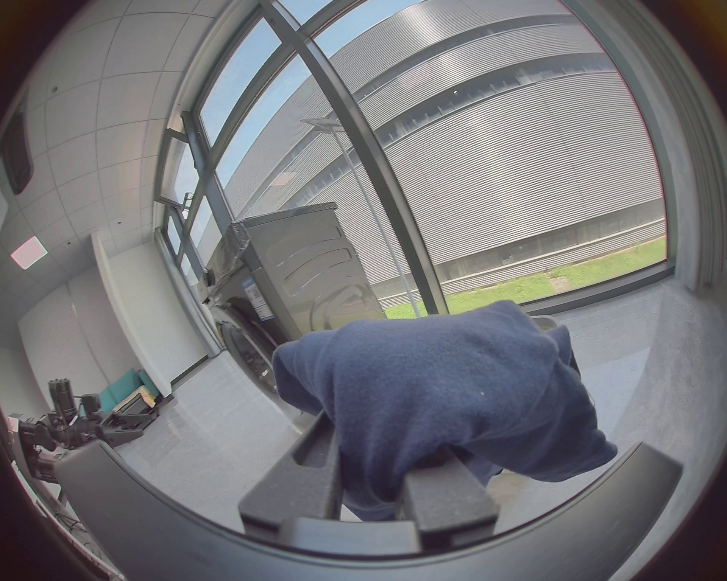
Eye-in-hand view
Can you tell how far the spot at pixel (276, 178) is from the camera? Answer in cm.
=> About 119.7 cm.
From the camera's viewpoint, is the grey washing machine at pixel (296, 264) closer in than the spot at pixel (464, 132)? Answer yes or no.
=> Yes.
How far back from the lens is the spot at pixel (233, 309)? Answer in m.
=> About 0.515 m.
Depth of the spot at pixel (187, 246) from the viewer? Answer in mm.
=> About 2375 mm.
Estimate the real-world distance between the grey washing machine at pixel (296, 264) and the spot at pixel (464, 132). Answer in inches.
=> About 35.5 in.
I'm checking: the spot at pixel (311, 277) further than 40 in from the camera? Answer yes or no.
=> No.
